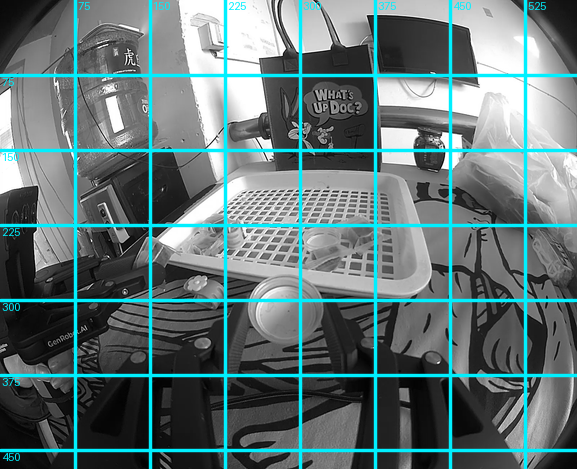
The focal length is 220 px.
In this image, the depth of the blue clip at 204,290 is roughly 18.8 centimeters.
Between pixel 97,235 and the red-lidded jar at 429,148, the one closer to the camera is the red-lidded jar at 429,148.
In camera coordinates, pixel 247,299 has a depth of 11.5 centimeters.
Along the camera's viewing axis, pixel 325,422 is 10.2 centimeters out.
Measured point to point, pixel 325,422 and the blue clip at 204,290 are 14.7 centimeters apart.
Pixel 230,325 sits 9.0 centimeters from the camera.
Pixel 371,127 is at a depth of 38.8 centimeters.
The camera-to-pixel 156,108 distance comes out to 46.9 centimeters.
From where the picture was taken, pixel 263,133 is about 55.3 centimeters away.
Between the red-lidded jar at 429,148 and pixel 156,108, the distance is 72.1 centimeters.
